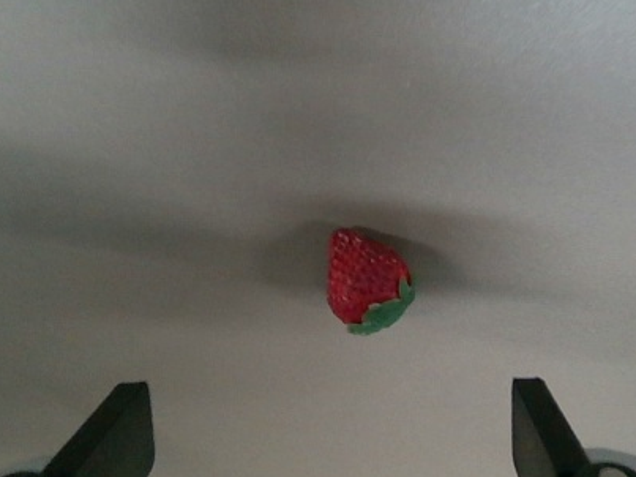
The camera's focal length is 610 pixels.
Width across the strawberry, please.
About 30 mm

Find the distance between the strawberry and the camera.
About 212 mm

